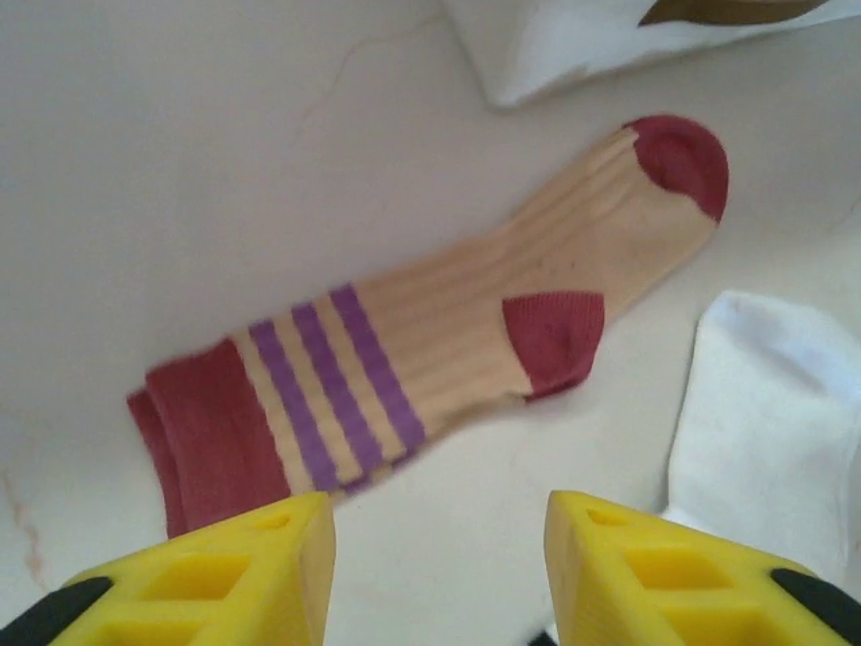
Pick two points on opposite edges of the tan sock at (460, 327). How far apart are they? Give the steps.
True size ≈ 31.2 cm
Edges: (160, 482), (727, 190)
Apparent size = sqrt((727 - 160)^2 + (482 - 190)^2) = 638 px
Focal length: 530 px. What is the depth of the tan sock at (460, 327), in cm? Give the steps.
Depth = focal length * true size / apparent size = 530 * 31.2 / 638 = 25.9 cm
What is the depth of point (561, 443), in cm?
24.7
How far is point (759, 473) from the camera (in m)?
0.251
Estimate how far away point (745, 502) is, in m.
0.246
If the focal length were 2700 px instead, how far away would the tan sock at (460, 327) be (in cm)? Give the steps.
Depth = focal length * true size / apparent size = 2700 * 31.2 / 638 = 132.0 cm
